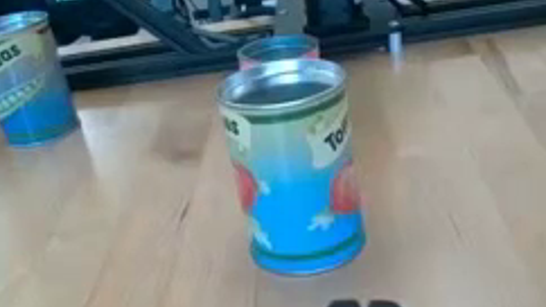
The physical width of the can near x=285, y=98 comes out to 2.3 in.
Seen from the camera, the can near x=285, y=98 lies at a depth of 14.4 in.
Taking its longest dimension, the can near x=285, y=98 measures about 4.5 in.
